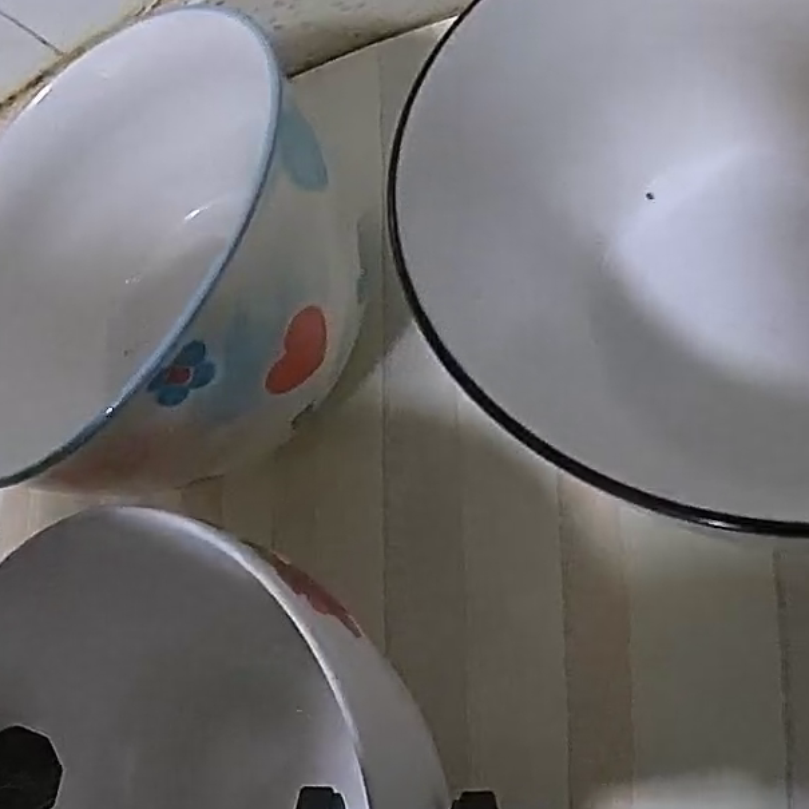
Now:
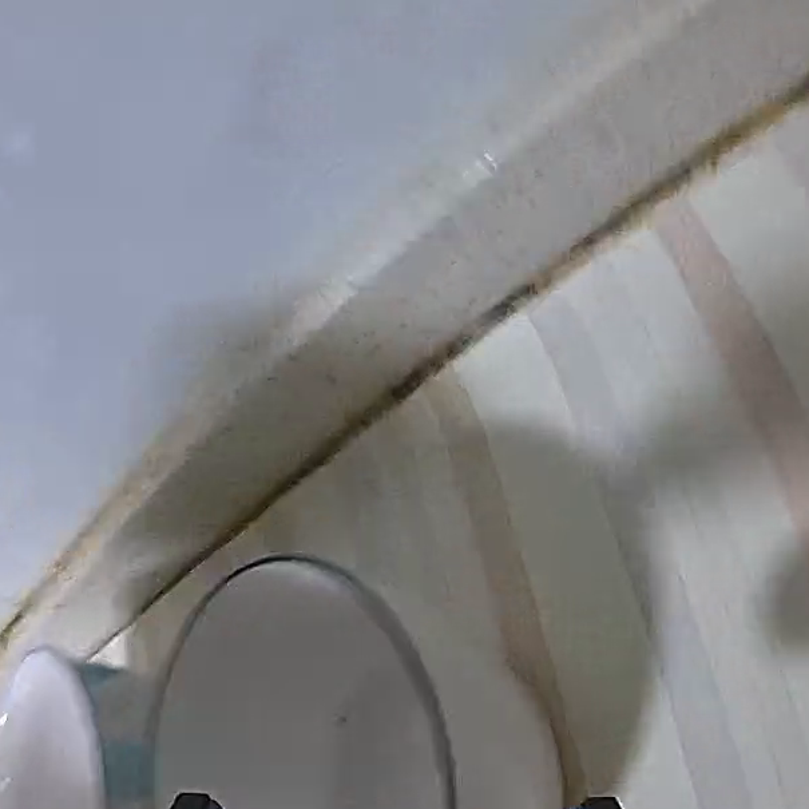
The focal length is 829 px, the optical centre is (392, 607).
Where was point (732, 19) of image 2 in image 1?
out of view
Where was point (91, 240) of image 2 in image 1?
out of view
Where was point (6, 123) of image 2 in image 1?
out of view
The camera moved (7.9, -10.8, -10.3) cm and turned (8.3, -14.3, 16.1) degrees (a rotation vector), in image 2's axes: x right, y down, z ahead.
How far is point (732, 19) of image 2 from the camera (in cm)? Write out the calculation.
Same point in image 1: out of view, so can't triangulate
Estimated depth ≈ 13.8 cm
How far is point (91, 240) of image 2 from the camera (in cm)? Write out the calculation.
Same point in image 1: out of view, so can't triangulate
Estimated depth ≈ 17.8 cm
